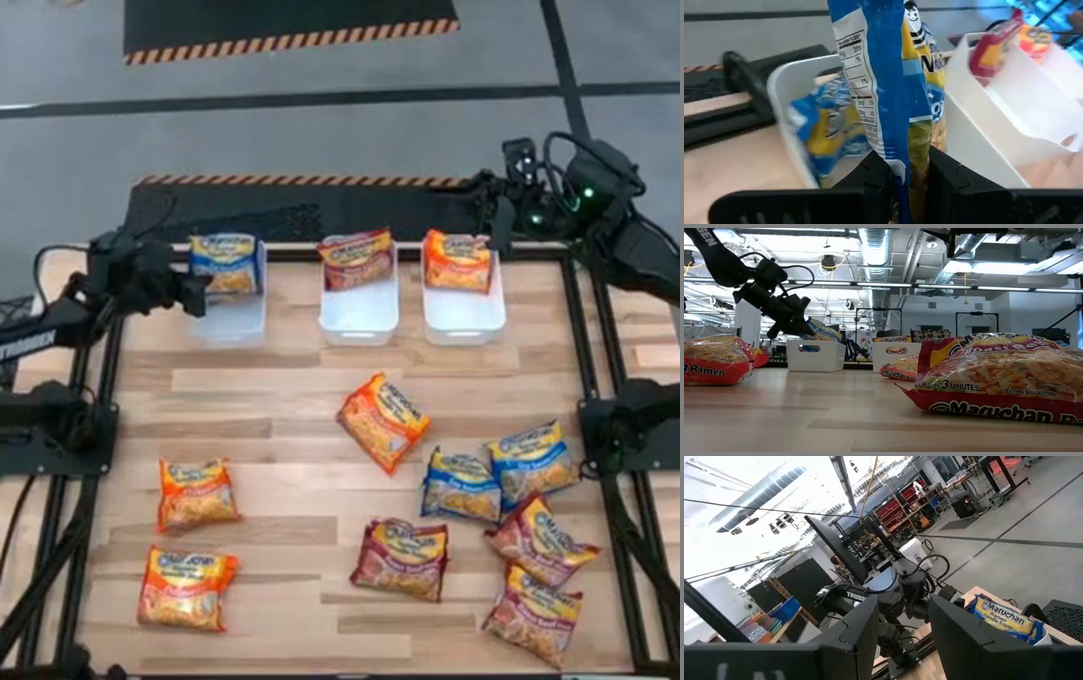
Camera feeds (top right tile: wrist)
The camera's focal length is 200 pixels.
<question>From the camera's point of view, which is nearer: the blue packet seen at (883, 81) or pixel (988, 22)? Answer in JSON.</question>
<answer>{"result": "blue packet seen at (883, 81)"}</answer>
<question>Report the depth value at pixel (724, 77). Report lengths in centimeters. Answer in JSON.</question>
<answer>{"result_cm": 19.0}</answer>
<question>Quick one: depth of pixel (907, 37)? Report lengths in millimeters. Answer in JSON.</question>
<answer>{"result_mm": 67}</answer>
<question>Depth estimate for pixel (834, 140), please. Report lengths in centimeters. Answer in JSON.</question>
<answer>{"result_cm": 14.3}</answer>
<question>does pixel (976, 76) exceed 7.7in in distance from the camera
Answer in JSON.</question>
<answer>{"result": true}</answer>
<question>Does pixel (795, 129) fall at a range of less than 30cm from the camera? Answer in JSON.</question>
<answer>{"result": true}</answer>
